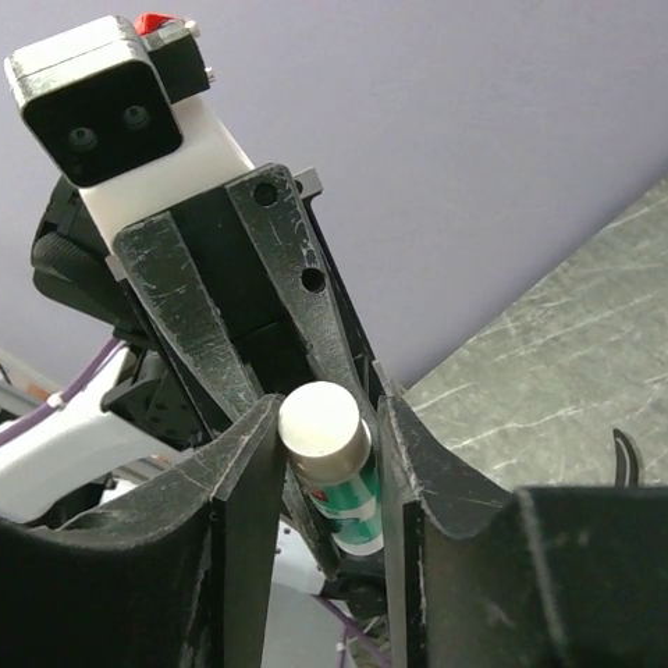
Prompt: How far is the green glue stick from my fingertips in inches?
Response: 0.8 inches.

